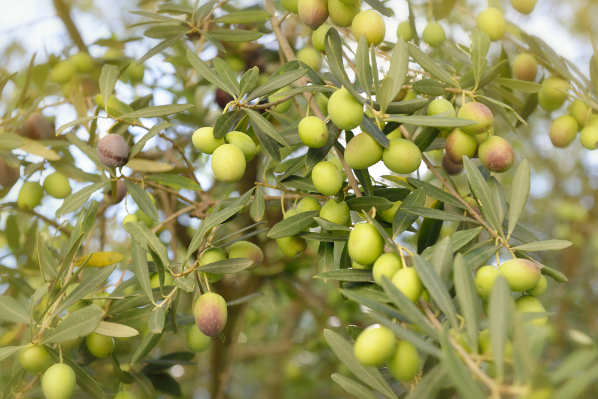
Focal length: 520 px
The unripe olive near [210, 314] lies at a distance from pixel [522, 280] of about 16.5 cm.
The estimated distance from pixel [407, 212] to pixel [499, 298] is 9.1 cm.
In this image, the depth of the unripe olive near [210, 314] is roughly 29.2 cm.
